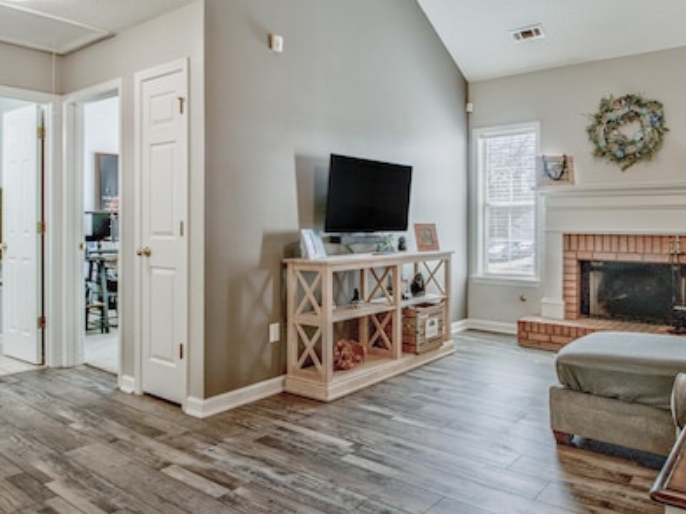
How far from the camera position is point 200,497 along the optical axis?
2.50 m

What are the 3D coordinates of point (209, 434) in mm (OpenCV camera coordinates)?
(-713, 971, 3219)

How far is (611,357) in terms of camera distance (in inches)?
103

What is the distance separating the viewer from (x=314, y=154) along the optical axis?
4.14 metres

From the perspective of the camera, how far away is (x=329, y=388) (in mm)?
3706

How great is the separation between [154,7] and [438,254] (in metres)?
2.81

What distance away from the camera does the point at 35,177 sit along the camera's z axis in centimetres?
471

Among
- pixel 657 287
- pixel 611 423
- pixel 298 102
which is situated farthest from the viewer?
pixel 657 287

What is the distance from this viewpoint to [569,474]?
248 cm

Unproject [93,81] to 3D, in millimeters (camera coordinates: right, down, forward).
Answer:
(-1848, -1337, 4359)

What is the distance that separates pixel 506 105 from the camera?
5.57 meters

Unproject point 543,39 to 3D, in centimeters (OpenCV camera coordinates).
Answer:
(188, -205, 484)

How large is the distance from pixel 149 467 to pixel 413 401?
1596 mm

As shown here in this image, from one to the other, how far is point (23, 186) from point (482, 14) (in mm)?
4192

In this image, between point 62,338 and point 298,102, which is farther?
point 62,338

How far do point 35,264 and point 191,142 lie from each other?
2104 mm

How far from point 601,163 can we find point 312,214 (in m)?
2.85

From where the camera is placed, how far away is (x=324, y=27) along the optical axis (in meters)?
4.19

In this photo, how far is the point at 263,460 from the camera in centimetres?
284

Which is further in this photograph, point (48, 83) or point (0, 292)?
point (0, 292)

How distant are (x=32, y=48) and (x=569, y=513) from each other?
4.84 m

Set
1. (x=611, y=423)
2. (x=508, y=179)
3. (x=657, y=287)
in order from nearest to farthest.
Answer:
(x=611, y=423), (x=657, y=287), (x=508, y=179)

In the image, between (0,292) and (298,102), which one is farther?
(0,292)
